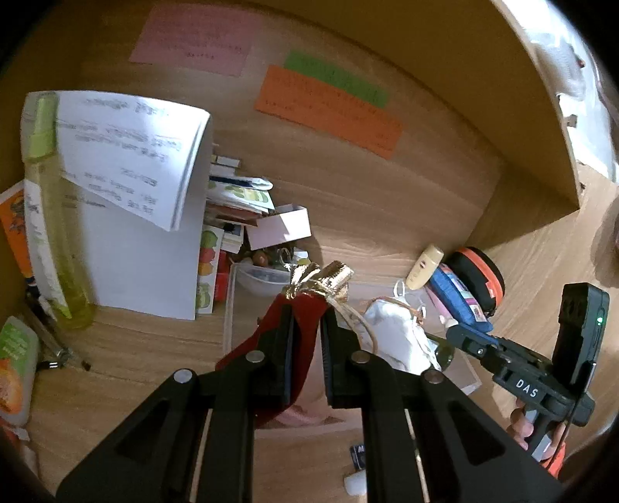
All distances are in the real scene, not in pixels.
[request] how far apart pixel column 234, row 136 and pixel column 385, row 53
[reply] 8.5 inches
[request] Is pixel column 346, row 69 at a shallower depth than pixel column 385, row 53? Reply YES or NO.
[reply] NO
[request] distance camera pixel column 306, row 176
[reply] 12.3 inches
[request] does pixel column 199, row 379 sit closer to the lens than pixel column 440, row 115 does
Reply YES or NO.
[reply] YES
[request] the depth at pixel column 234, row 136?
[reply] 10.1 inches
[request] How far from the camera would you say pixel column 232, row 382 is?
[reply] 2.5 inches
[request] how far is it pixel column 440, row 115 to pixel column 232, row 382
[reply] 16.5 inches
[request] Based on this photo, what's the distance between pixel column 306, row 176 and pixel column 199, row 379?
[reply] 11.3 inches
